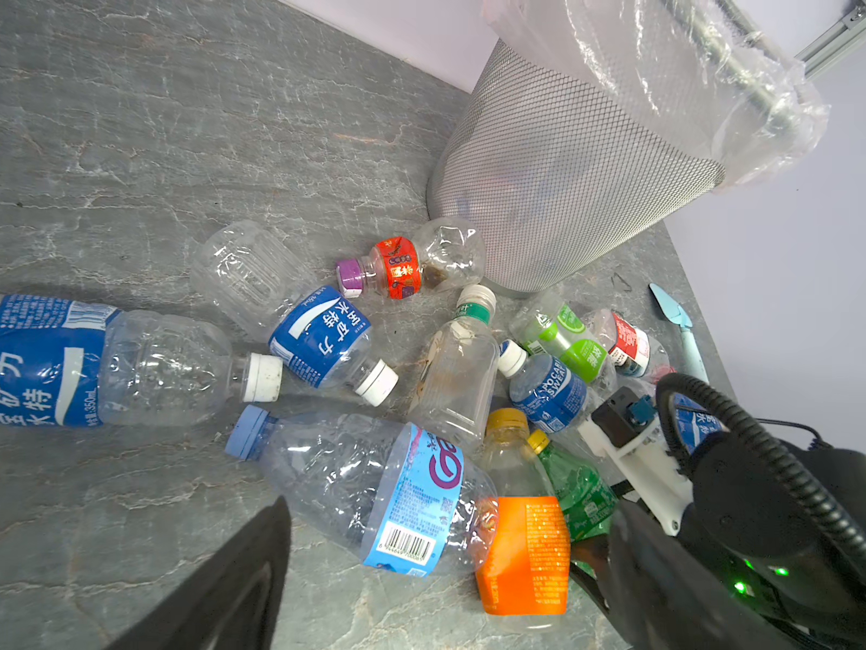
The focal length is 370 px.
**If a robot sorting these two by position mixed up its rule and ordered them left-to-right instead of right-to-left, which comes first, the blue-labelled bottle located at (290, 312) or the light blue trowel?
(a) the light blue trowel
(b) the blue-labelled bottle**
(b) the blue-labelled bottle

**Considering only the blue-labelled bottle located at (290, 312) and the light blue trowel, is the blue-labelled bottle located at (290, 312) in the background or the foreground?
(a) the background
(b) the foreground**
(b) the foreground

**If I tell someone standing where the camera is to look right of the light blue trowel to find the blue-labelled bottle located at (290, 312), is that correct advice?
(a) no
(b) yes**
(a) no

**Which would a lidar pulse from the camera bounce back from sooner: the light blue trowel or the blue-labelled bottle located at (290, 312)?
(a) the light blue trowel
(b) the blue-labelled bottle**
(b) the blue-labelled bottle

